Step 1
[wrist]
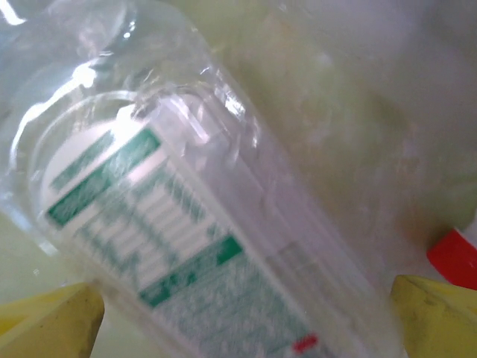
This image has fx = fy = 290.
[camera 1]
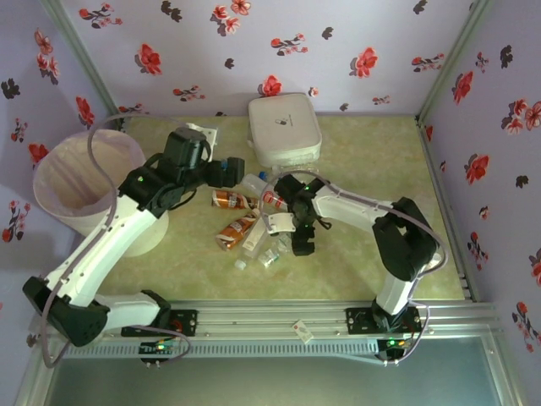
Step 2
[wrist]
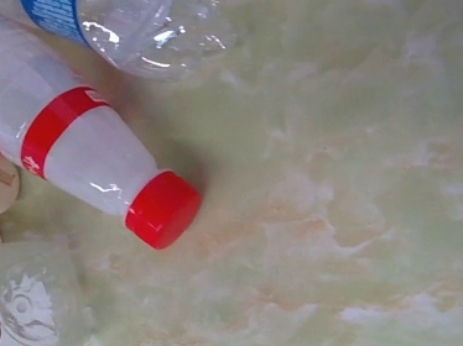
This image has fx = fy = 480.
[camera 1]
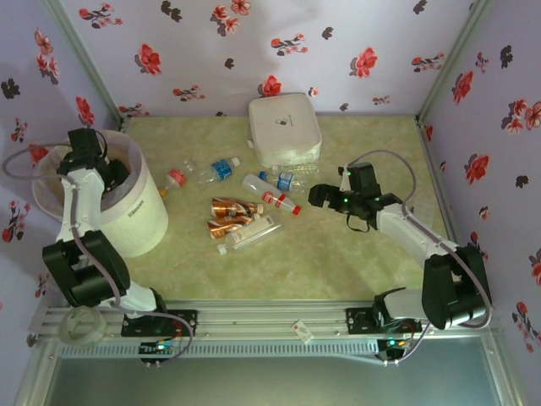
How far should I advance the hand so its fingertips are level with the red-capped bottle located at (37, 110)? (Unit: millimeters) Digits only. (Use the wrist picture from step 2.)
123
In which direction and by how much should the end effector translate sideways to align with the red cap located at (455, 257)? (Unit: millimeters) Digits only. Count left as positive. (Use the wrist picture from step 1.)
-85
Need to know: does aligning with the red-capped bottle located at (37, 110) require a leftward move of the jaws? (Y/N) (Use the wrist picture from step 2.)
Y.
